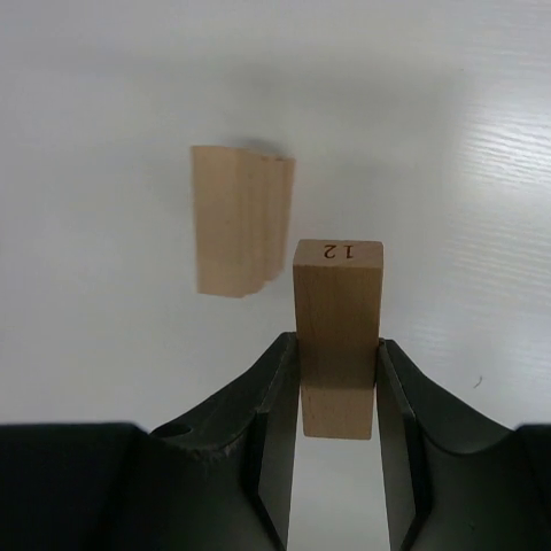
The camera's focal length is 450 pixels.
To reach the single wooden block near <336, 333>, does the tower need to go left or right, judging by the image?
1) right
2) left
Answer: 1
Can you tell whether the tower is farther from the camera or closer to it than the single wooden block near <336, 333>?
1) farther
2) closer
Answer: 1
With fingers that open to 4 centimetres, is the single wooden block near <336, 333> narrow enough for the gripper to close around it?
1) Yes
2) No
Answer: 1
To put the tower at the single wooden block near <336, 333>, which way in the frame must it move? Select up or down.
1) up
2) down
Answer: 2
